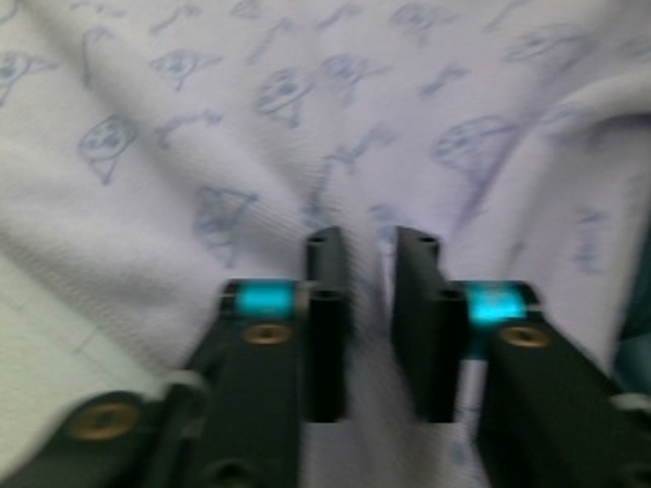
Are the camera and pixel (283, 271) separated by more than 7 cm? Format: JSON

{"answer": true}

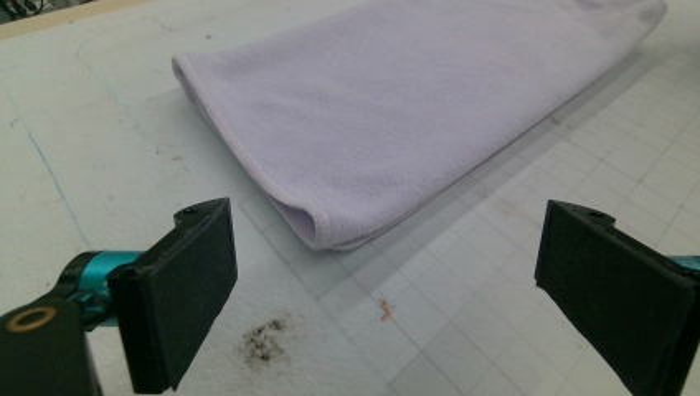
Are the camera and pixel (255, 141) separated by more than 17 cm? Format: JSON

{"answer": true}

